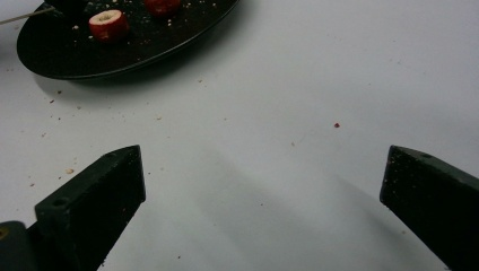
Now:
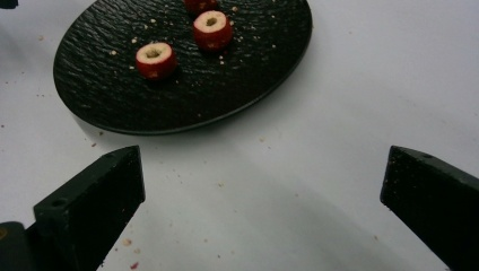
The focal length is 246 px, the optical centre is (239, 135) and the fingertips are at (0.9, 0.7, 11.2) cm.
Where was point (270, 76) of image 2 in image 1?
[208, 21]
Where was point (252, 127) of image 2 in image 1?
[193, 72]
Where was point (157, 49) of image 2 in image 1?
[109, 14]
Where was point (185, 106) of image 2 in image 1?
[131, 57]
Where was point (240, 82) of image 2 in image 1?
[181, 35]
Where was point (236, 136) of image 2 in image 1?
[178, 80]
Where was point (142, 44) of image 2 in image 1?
[96, 12]
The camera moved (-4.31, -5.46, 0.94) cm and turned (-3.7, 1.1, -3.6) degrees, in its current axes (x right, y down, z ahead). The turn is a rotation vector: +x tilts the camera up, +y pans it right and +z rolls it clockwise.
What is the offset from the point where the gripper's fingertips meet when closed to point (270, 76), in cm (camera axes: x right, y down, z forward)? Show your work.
In image 1: (208, 21)
Lens distortion: small
Without the rotation = (208, 21) rotated by (3.7, -1.1, 3.6) degrees = (210, -1)
Disparity in y = -1 − 76 = -77 px
Pixels from centre = -1 − 135 = -136 px
Depth = (focal length × move down − pixels from centre × move ahead) ÷ disparity = (246 × (-5.46) − (-136) × 0.94) ÷ (-77) = (-1343.16 − (-127.84)) ÷ (-77) = -1215.32 ÷ (-77) = 15.8 cm
Right of the camera = (x − centre x) × depth ÷ focal length = (270 − 239) × 15.8 ÷ 246 = 2.0 cm
Down from the camera = (y − centre y) × depth ÷ focal length = (76 − 135) × 15.8 ÷ 246 = -3.8 cm
Offset = (right, down, depth) − fingertips = (2.0, -3.8, 15.8) − (0.9, 0.7, 11.2) = (1.1, -4.5, 4.6) cm
Between the fingers? no
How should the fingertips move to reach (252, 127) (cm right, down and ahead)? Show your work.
In image 1: (193, 72)
Lens distortion: small
Without the rotation = (193, 72) rotated by (3.7, -1.1, 3.6) degrees = (192, 51)
Disparity in y = 51 − 127 = -76 px
Pixels from centre = 51 − 135 = -84 px
Depth = (focal length × move down − pixels from centre × move ahead) ÷ disparity = (246 × (-5.46) − (-84) × 0.94) ÷ (-76) = (-1343.16 − (-78.96)) ÷ (-76) = -1264.2 ÷ (-76) = 16.6 cm
Right of the camera = (x − centre x) × depth ÷ focal length = (252 − 239) × 16.6 ÷ 246 = 0.9 cm
Down from the camera = (y − centre y) × depth ÷ focal length = (127 − 135) × 16.6 ÷ 246 = -0.5 cm
Offset = (right, down, depth) − fingertips = (0.9, -0.5, 16.6) − (0.9, 0.7, 11.2) = (0.0, -1.2, 5.4) cm
Between the fingers? no
